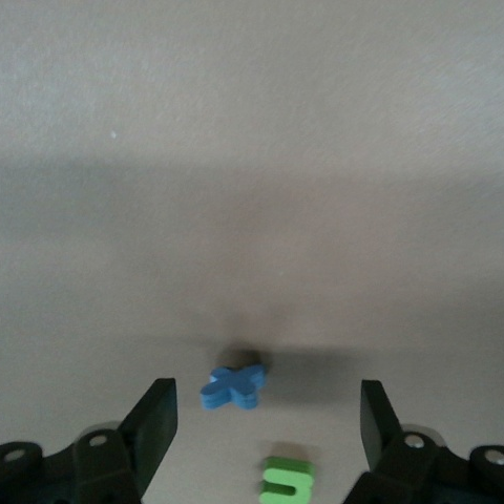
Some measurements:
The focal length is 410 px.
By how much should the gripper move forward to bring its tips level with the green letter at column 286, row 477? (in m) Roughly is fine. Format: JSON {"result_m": 0.02}
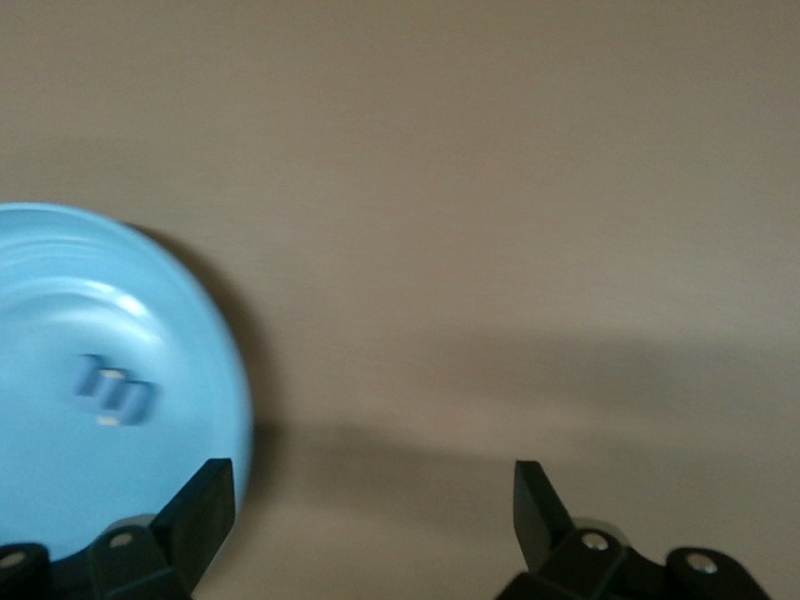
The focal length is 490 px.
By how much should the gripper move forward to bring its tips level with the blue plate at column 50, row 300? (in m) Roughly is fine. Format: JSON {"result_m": 0.07}
